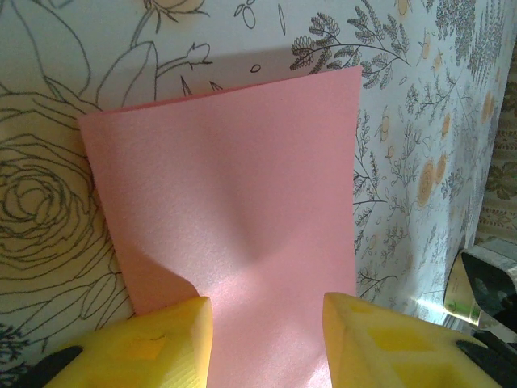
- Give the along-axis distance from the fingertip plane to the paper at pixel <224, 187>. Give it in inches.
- Roughly 0.5 inches.
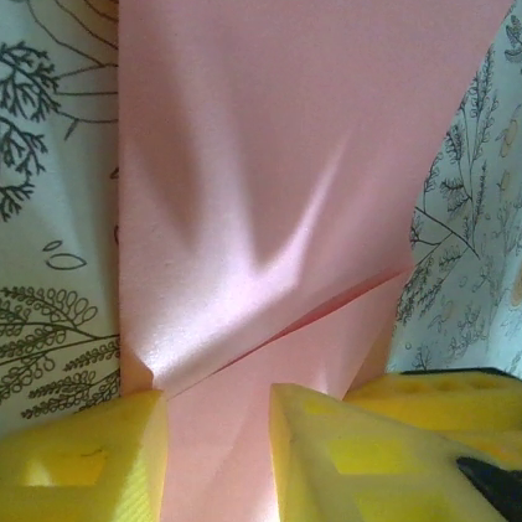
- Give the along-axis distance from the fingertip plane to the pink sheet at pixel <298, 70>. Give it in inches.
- Roughly 1.0 inches.
